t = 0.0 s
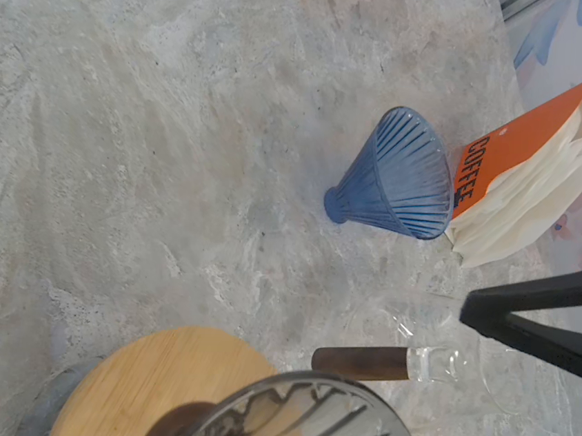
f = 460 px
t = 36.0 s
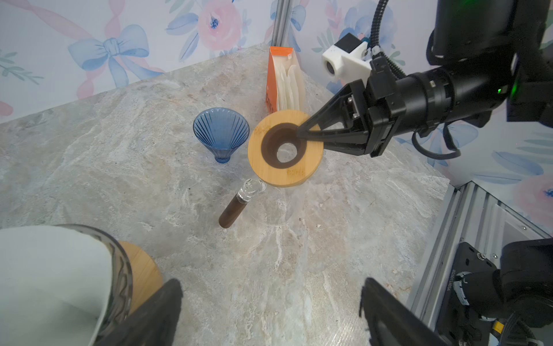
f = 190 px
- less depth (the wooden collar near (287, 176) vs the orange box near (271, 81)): wooden collar
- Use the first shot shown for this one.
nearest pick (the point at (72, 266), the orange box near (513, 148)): point at (72, 266)
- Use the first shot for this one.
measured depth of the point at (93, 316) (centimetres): 25.9
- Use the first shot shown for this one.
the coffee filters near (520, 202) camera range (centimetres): 49.5
